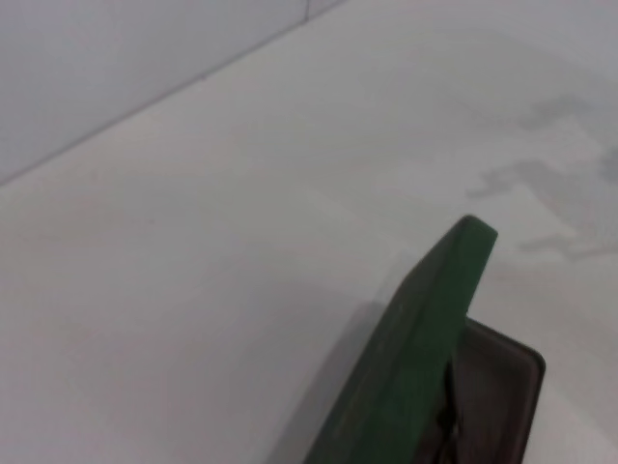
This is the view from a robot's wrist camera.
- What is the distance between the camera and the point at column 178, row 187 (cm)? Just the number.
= 36.4
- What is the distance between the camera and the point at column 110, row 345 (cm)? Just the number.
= 28.0
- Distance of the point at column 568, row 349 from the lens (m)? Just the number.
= 0.323
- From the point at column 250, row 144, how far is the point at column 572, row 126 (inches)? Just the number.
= 10.7
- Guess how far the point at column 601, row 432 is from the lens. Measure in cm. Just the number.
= 29.0
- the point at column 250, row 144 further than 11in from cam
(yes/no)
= yes
